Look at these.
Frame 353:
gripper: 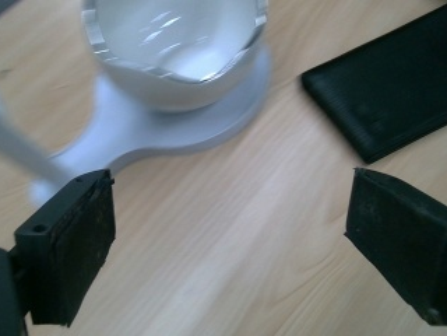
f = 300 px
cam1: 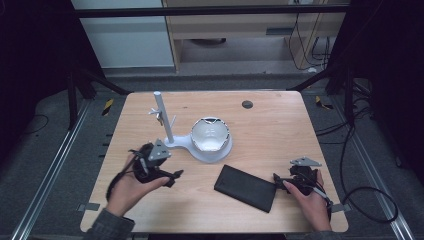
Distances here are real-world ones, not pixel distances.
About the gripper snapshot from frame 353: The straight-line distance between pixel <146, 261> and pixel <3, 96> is 25cm.
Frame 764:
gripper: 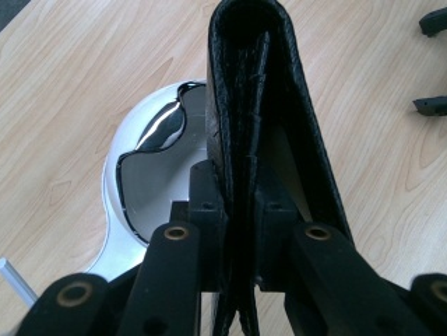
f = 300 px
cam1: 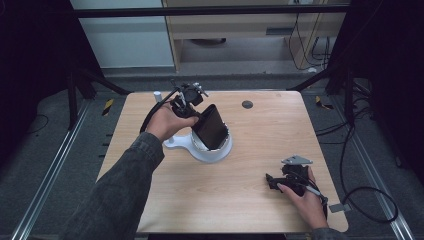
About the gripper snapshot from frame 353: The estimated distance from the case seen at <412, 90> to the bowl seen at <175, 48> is 21cm.
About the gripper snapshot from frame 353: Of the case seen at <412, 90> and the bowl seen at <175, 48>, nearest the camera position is the case.
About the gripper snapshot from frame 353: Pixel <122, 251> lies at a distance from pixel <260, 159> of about 13cm.
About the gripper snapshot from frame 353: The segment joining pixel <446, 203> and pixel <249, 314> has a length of 16cm.
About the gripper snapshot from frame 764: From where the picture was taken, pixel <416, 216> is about 30cm away.
